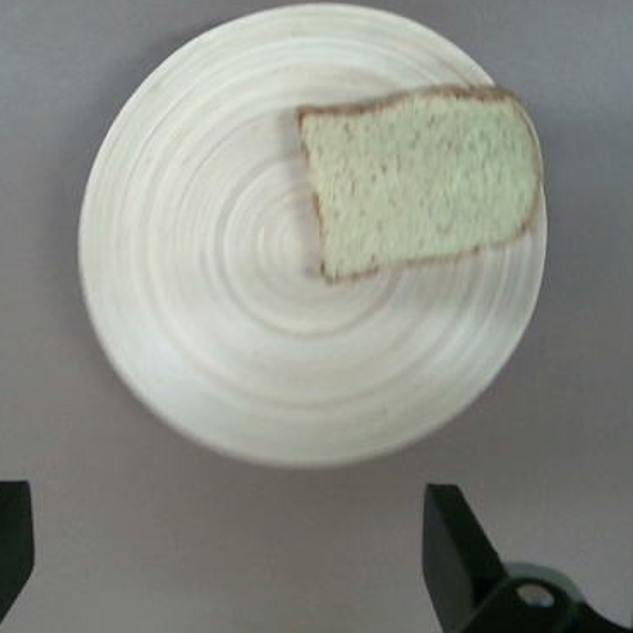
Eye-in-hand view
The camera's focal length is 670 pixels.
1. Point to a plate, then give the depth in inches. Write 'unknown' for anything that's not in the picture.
(215, 301), 18.0 inches
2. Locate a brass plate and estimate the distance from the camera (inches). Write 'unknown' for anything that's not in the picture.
unknown
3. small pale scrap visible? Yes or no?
no
